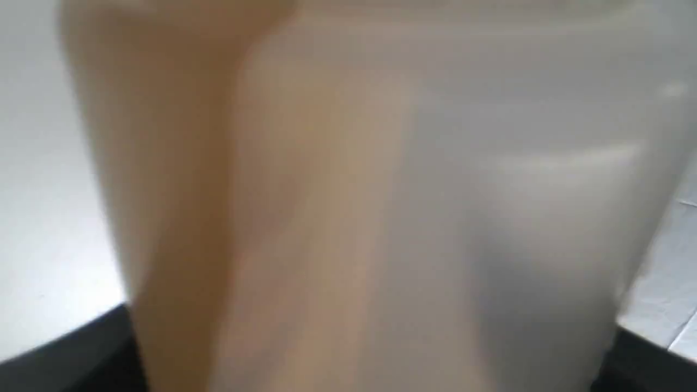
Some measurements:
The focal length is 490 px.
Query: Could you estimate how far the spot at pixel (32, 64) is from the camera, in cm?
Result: 21.8 cm.
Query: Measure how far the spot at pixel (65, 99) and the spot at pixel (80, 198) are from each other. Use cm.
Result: 5.9 cm.
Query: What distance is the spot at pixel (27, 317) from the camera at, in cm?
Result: 26.5 cm.
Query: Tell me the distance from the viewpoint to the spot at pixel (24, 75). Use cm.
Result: 21.6 cm.
